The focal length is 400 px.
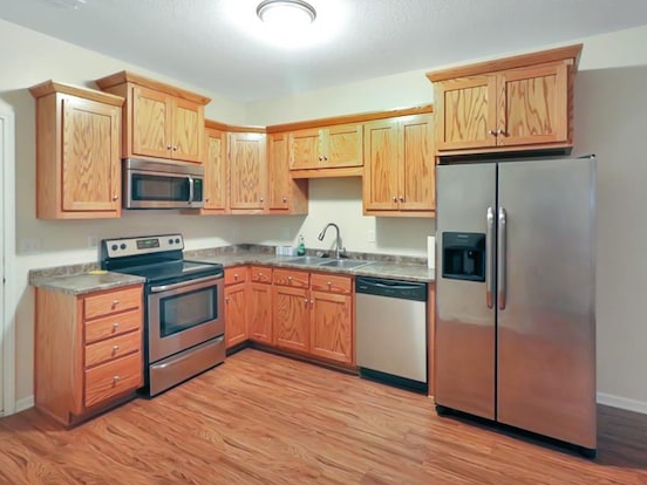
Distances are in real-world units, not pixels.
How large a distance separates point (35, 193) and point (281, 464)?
2.57 m

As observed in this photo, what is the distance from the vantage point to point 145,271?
3.41 m

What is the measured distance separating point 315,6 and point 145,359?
109 inches

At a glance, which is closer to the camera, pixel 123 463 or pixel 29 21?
pixel 123 463

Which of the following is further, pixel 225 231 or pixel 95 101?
pixel 225 231

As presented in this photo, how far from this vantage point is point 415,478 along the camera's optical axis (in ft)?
7.07

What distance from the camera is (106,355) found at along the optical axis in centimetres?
278

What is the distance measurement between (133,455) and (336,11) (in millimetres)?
3024

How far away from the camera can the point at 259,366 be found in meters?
3.73

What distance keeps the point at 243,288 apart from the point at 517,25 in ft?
10.5

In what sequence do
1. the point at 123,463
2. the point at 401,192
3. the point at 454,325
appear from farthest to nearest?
the point at 401,192
the point at 454,325
the point at 123,463

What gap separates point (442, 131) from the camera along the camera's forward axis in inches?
116

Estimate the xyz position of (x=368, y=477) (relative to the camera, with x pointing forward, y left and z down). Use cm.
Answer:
(217, -25, 129)

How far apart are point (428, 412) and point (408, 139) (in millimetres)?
2183

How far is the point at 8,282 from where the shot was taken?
9.19 feet

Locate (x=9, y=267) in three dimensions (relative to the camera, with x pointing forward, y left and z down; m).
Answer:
(2.80, 2.20, 0.18)

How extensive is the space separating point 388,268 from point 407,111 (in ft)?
4.47

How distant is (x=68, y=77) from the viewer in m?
3.11

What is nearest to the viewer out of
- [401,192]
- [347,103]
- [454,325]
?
[454,325]

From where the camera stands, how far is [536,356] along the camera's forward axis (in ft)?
8.02

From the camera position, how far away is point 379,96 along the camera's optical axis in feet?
12.8

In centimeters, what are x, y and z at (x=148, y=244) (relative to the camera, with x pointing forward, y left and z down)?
(367, 161, 2)

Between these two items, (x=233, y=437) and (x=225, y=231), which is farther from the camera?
(x=225, y=231)
